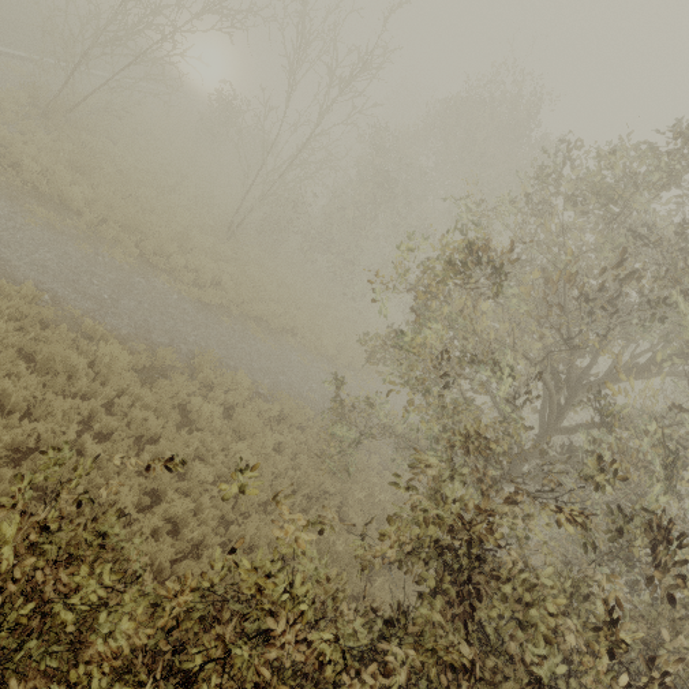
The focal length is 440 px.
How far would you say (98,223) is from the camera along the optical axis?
13001 millimetres

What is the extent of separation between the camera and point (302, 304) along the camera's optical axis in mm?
18859

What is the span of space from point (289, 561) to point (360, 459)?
13.7 feet

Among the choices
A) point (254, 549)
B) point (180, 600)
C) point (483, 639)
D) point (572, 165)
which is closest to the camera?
point (180, 600)

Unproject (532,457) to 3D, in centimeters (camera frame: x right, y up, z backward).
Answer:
(410, -242, -933)

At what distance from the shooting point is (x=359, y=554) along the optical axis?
14.9 ft

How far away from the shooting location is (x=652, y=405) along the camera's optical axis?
810 centimetres

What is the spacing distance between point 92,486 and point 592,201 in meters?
9.80

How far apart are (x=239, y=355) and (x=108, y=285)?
12.8 feet

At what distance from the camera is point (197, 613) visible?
369cm

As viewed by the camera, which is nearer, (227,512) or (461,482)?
(461,482)

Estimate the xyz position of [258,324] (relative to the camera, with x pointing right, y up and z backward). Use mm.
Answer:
(-2971, 786, -15695)

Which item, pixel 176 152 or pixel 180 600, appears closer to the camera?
pixel 180 600

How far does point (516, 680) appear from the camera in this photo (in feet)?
14.1

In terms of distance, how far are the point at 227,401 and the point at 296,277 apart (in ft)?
34.2

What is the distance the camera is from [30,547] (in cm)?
347

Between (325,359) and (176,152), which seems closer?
(325,359)

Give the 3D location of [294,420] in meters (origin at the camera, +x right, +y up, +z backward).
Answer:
(-1.32, -2.02, -12.17)

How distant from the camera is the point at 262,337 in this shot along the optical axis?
15.1 metres

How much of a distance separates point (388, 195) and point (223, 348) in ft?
35.7

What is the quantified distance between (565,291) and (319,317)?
12263 millimetres

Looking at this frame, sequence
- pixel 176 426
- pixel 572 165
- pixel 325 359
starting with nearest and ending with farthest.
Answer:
pixel 572 165 < pixel 176 426 < pixel 325 359

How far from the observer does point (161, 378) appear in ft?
34.5
